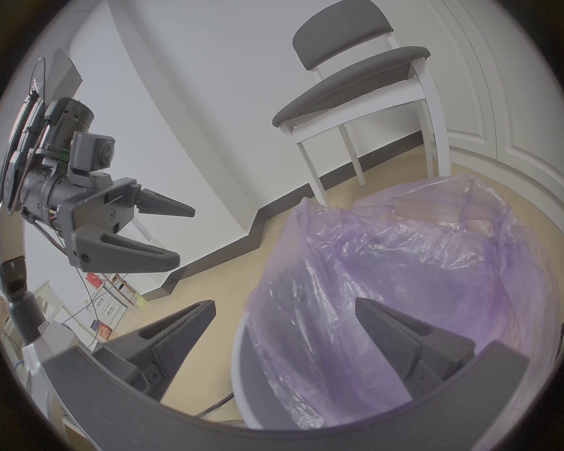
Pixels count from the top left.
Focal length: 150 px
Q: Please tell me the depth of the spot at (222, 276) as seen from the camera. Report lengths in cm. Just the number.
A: 75.8
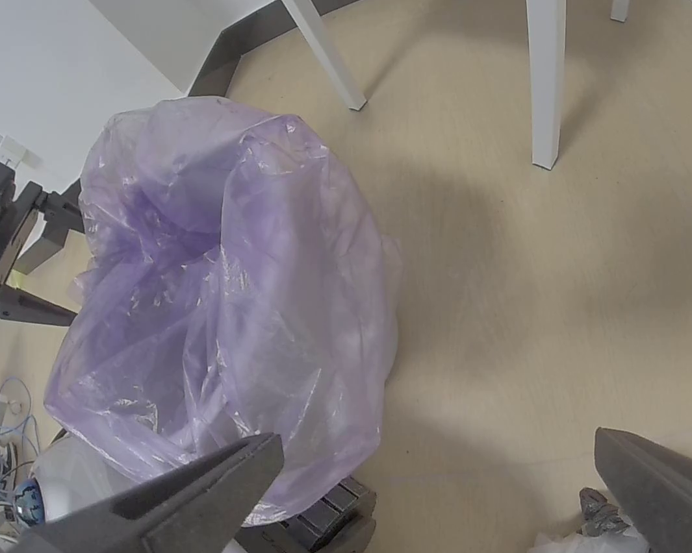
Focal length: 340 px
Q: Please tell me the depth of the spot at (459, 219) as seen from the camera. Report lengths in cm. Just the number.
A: 38.4
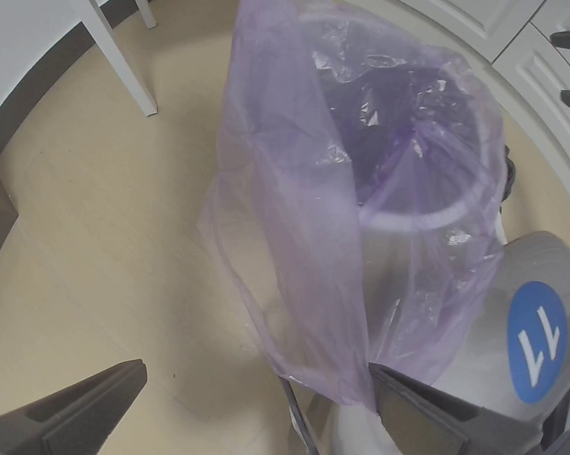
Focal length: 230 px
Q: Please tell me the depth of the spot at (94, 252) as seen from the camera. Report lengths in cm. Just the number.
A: 34.6
